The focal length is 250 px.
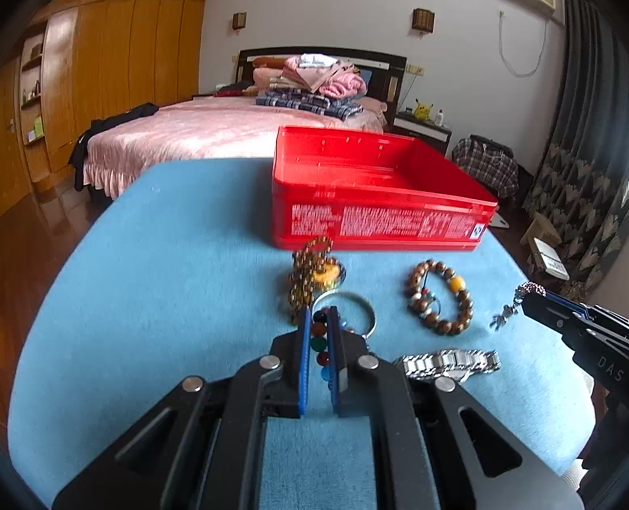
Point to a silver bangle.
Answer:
(349, 308)

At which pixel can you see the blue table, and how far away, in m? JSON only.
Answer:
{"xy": [155, 293], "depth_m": 0.175}

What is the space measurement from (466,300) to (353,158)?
0.302 meters

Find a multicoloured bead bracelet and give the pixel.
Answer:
[320,345]

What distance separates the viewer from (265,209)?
0.281 metres

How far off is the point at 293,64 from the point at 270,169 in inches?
46.79

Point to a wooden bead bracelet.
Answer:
(440, 297)

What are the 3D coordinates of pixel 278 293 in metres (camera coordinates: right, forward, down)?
(-0.028, 0.191, 0.030)

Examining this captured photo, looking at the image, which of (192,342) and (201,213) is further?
(201,213)

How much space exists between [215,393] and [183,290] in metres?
0.143

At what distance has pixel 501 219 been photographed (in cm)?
151.6

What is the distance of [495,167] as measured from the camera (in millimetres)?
1601

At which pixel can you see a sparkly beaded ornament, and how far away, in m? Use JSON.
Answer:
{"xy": [529, 289], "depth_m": 0.130}

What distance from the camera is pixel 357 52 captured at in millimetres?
1764

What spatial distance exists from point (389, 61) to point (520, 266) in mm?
2022

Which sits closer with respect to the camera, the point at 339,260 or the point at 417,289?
the point at 417,289

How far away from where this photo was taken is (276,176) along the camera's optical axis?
7.59 inches

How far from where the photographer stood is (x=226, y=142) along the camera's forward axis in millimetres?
638

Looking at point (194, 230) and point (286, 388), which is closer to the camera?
point (286, 388)

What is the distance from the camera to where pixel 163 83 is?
7.302 feet

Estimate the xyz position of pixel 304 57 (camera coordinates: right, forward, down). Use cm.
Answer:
(-6.1, 107.3, -110.8)

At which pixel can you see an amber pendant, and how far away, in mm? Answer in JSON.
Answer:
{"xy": [313, 268], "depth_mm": 182}

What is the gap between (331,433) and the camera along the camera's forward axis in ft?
0.376
